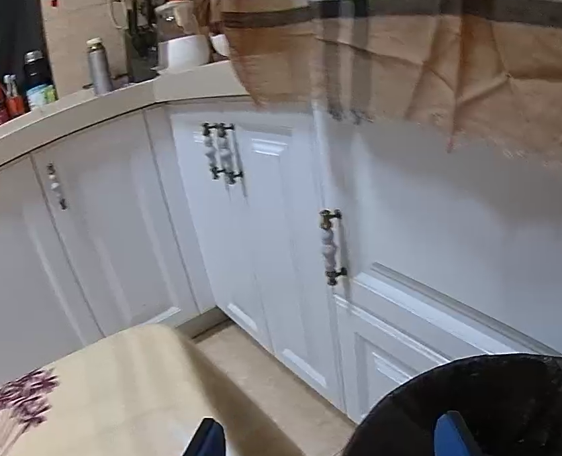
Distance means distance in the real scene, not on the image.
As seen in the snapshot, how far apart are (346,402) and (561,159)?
26.03 inches

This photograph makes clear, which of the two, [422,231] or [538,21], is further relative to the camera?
[422,231]

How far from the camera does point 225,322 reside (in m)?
1.28

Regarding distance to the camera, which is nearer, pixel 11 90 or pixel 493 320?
pixel 493 320

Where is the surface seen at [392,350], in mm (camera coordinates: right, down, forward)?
(162, 176, 566)

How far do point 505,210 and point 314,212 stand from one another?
31.1cm

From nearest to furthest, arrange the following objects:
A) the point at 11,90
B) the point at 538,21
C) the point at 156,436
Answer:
1. the point at 156,436
2. the point at 538,21
3. the point at 11,90

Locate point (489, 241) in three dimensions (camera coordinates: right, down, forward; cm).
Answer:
(20.5, 0.6, 37.2)

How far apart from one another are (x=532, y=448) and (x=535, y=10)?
1.204ft

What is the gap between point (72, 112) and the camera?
2.764 feet

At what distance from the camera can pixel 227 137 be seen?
737 millimetres

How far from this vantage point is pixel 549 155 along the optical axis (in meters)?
0.24

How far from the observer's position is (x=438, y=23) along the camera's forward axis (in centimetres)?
27.3

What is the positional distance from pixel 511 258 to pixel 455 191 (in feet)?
0.29

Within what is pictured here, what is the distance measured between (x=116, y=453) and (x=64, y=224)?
862 mm

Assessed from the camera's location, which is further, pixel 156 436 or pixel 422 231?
pixel 422 231

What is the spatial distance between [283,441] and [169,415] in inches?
8.30

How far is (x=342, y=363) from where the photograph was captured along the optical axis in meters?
0.71

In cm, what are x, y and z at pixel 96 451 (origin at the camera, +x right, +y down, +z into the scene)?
(-10.9, 11.8, 19.0)

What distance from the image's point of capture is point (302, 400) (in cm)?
93.1

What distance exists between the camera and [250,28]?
43.1 cm

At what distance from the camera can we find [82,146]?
89.5 centimetres

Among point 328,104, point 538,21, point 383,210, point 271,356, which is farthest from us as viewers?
point 271,356
